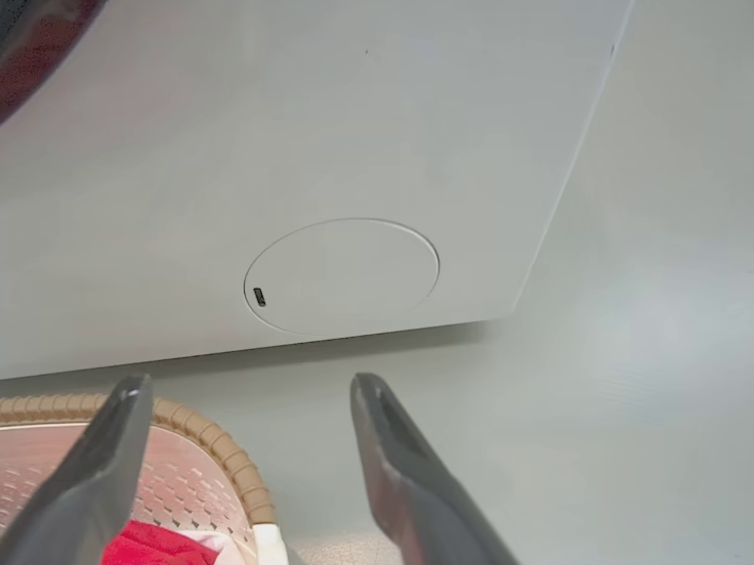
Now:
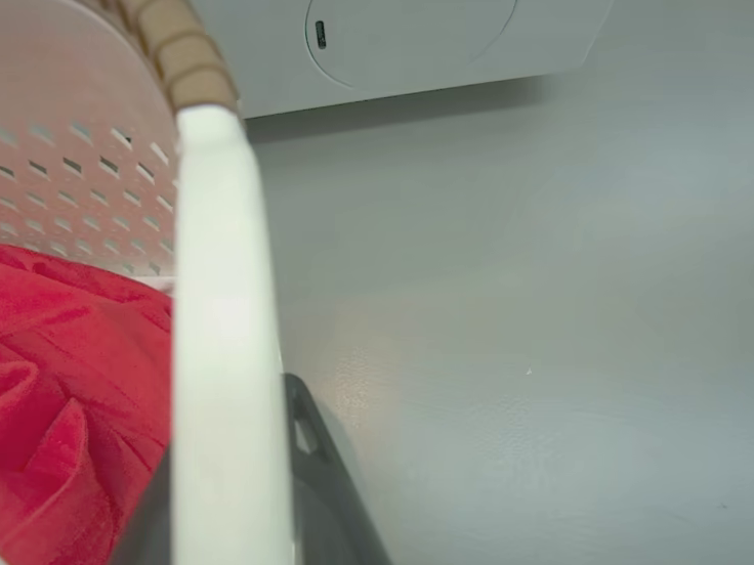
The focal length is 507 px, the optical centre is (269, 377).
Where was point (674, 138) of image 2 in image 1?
[503, 510]
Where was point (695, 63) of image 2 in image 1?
[513, 452]
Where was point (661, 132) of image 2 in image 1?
[494, 505]
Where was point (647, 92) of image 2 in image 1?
[482, 473]
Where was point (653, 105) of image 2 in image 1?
[487, 484]
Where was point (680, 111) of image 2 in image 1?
[506, 488]
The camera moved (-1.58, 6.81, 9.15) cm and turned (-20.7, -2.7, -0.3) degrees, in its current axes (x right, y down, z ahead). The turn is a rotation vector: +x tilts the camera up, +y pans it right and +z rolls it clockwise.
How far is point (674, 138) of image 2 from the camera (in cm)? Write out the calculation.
In image 1: (503, 510)
Lens distortion: too large to triangulate
Depth by eye ~ 19.9 cm
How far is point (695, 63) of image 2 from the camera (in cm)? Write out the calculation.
In image 1: (513, 452)
Lens distortion: too large to triangulate
Depth by eye ~ 20.3 cm
